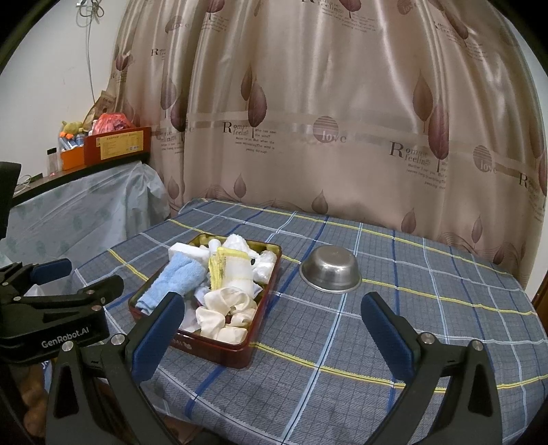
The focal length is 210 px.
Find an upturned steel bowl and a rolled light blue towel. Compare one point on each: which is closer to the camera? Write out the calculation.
Upturned steel bowl: pixel (330, 268), depth ≈ 35.9 cm
Rolled light blue towel: pixel (174, 279), depth ≈ 26.4 cm
Depths: 26.4 < 35.9
Closer: rolled light blue towel
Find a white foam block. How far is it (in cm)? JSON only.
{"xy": [188, 253], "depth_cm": 31.1}
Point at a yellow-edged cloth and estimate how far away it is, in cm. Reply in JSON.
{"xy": [226, 265], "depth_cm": 28.4}
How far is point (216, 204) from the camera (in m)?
0.723
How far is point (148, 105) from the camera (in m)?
0.760
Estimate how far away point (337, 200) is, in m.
0.588
